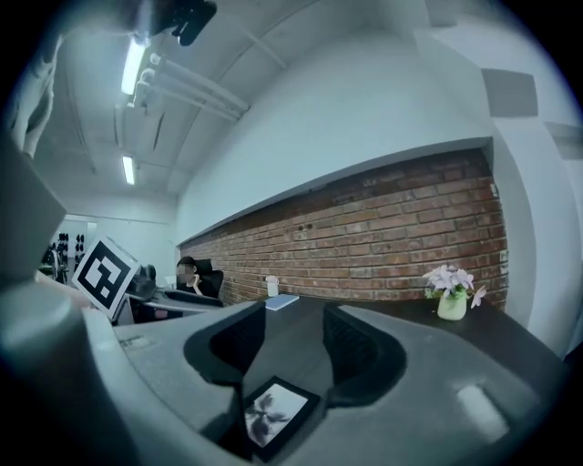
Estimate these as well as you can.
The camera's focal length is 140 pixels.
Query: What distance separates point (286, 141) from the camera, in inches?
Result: It's about 34.5 in away.
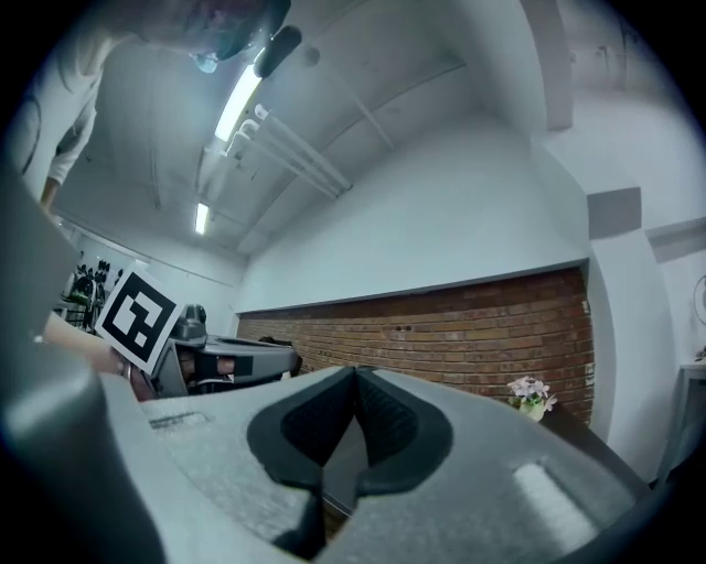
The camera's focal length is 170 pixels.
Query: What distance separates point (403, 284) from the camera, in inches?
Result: It's about 40.6 in away.
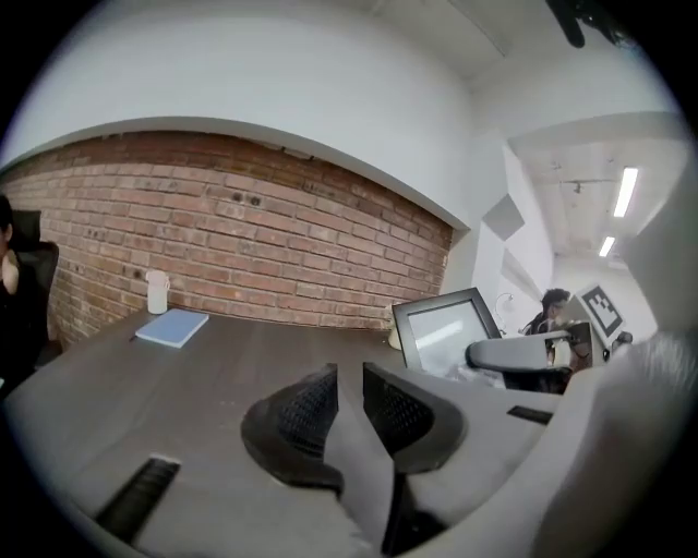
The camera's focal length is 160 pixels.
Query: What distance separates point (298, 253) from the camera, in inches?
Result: It's about 24.5 in away.
